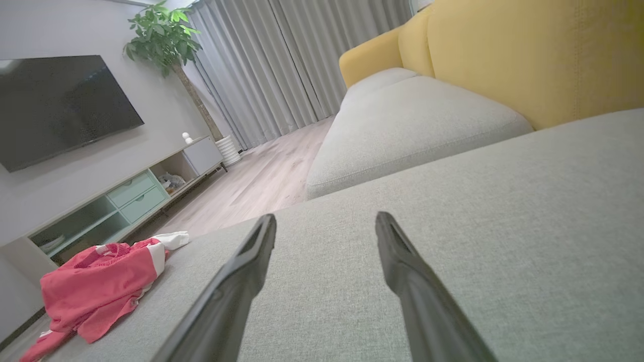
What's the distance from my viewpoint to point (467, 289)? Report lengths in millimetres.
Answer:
Around 191 millimetres.
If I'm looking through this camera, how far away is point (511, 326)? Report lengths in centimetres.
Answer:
Around 16.0 centimetres.
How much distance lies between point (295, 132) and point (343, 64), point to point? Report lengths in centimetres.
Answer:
Around 127.4 centimetres.
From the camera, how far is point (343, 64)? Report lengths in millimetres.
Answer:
Around 2586 millimetres.
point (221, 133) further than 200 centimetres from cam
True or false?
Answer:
True.
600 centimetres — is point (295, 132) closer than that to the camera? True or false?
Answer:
True.
